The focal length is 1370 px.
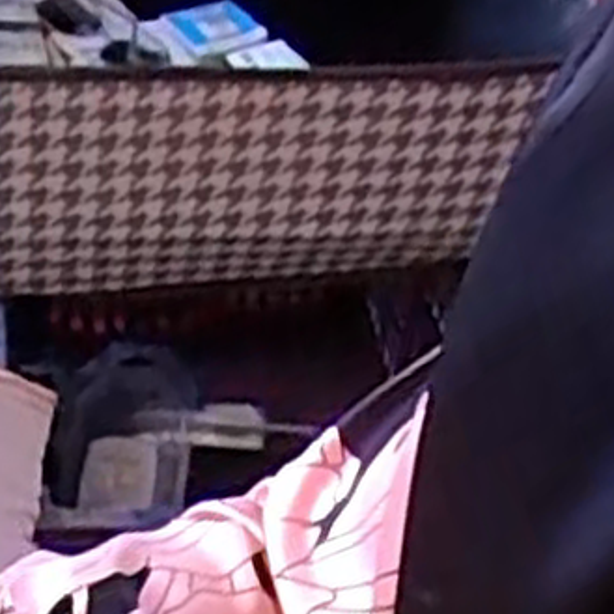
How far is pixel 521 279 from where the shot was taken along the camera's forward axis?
0.274 m

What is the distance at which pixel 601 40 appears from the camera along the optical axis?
10.48 inches

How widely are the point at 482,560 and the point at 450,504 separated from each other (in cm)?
1.3

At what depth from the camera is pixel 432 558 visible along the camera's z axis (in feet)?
0.960

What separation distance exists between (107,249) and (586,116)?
60.9 cm

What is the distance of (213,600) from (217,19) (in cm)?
74.2

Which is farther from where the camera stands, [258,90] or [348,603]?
[258,90]

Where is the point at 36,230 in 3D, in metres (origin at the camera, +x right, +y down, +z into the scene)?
(-0.165, -0.046, 0.826)

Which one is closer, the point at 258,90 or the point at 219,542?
the point at 219,542

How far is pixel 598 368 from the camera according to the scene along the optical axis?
266mm

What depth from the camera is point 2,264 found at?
0.844 metres

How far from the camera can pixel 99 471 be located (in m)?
1.041

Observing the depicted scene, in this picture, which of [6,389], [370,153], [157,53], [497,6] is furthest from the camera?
[497,6]

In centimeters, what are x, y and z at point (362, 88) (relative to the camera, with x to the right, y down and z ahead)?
(3.3, -12.9, 81.0)

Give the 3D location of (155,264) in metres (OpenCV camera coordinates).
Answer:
(-0.096, -0.027, 0.868)

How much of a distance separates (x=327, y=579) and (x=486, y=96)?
21.31 inches

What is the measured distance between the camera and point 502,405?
0.280 metres

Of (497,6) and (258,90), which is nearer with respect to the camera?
(258,90)

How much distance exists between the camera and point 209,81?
785 mm

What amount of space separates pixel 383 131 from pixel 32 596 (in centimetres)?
55.2

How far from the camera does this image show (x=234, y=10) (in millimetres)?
1021

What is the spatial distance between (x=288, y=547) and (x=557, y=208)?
0.127 metres

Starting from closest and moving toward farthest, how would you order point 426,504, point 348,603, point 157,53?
point 426,504 → point 348,603 → point 157,53
